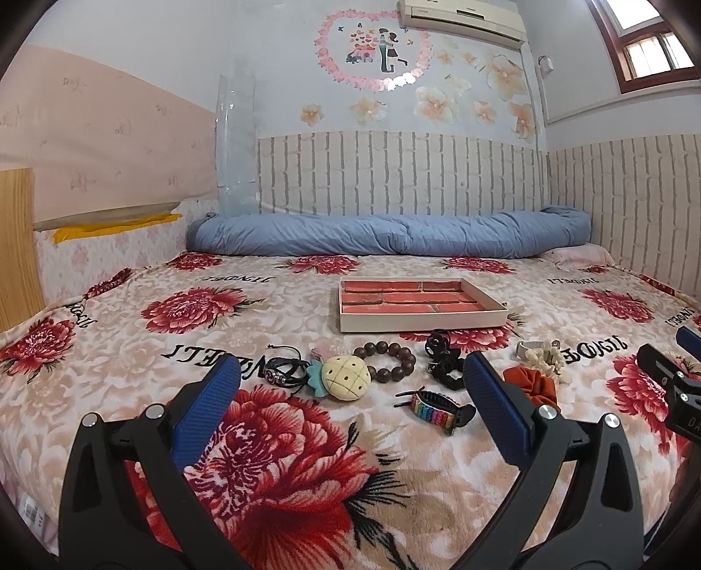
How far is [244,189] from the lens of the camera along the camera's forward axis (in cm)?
146.1

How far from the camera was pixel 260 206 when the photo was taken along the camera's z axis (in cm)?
149.8

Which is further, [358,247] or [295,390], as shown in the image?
[358,247]

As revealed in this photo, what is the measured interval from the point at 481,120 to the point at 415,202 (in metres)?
0.70

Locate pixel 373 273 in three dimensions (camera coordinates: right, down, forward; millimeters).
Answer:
(71, -17, 843)

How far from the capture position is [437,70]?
1214 mm

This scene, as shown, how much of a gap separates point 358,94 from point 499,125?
87.9cm

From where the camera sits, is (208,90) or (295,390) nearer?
(295,390)

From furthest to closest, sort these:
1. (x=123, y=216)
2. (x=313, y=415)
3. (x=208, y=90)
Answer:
(x=208, y=90), (x=123, y=216), (x=313, y=415)

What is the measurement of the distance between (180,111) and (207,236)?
2.139 ft

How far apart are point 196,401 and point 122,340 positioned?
1.673 ft

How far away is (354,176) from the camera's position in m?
1.44

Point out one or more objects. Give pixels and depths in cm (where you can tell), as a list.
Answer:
- orange scrunchie [532, 384]: 23.7 cm
- wooden board [18, 246]
- rolled blue quilt [386, 235]: 108.7 cm
- rainbow hair clip [443, 410]: 24.5 cm
- brown bead bracelet [386, 362]
- cream pineapple charm [346, 382]: 28.5 cm

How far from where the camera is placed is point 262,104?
1323 mm

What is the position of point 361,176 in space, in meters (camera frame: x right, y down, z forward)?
(0.064, -0.573, 1.433)

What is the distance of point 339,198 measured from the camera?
1472mm

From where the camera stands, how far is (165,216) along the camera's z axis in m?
0.95

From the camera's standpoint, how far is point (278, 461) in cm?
19.7
